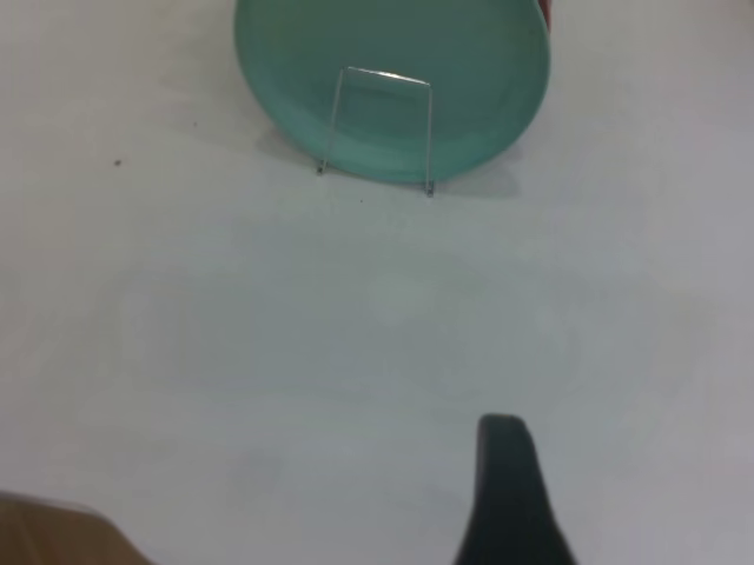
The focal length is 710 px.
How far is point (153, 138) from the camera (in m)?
0.55
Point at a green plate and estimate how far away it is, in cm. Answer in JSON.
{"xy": [390, 37], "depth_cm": 50.6}
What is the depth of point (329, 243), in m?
0.51
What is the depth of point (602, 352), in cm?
48.1
